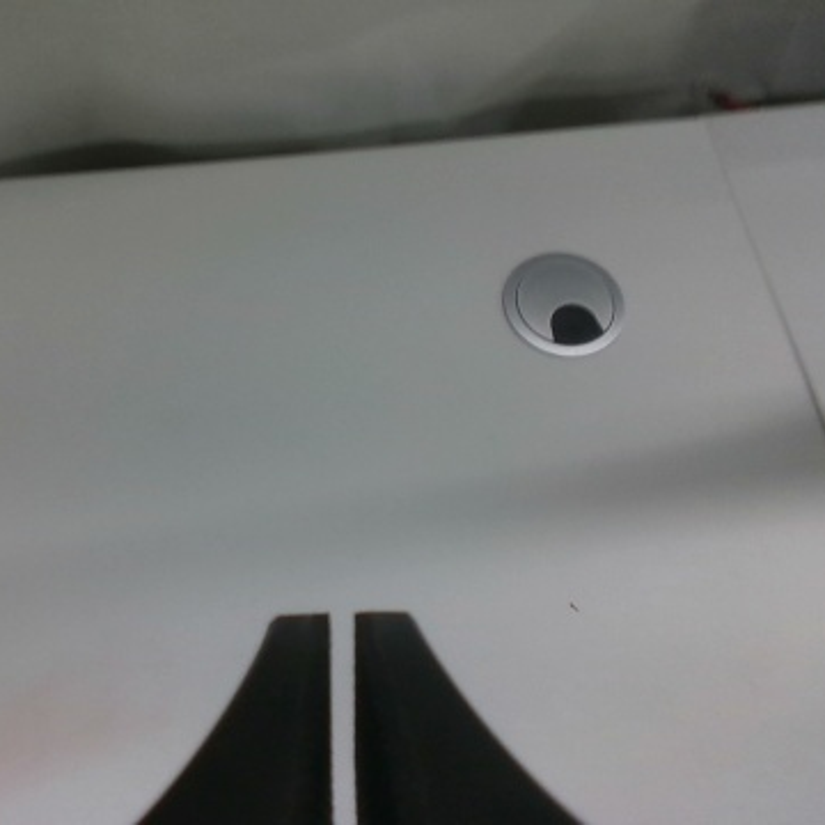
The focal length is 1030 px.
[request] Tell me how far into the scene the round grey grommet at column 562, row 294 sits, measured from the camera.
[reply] The depth is 19.4 in.
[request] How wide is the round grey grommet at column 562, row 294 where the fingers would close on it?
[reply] Close to 2.2 in.
